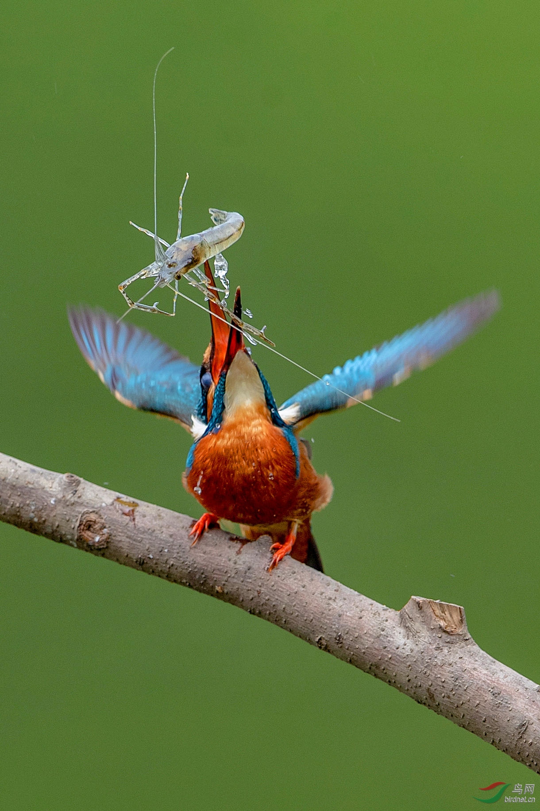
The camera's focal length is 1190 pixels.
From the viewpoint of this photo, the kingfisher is 43.0 centimetres away.
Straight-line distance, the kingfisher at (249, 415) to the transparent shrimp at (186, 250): 9.1 centimetres.
